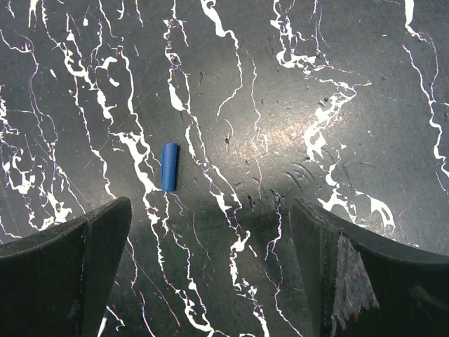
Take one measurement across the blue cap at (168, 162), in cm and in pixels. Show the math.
Actual size ≈ 4.1 cm
Edge pixels: (167, 191), (170, 143)
Size in the image = √((170 − 167)² + (191 − 143)²) = 48 px
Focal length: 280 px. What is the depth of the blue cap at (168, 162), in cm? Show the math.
Distance = focal length × actual size / size in the image = 280 × 4.1 / 48 = 23.9 cm
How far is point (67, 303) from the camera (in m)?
0.086
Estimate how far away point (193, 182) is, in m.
0.243
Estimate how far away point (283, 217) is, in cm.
22.8
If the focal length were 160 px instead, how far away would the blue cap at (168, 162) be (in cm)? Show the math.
Distance = focal length × actual size / size in the image = 160 × 4.1 / 48 = 13.7 cm
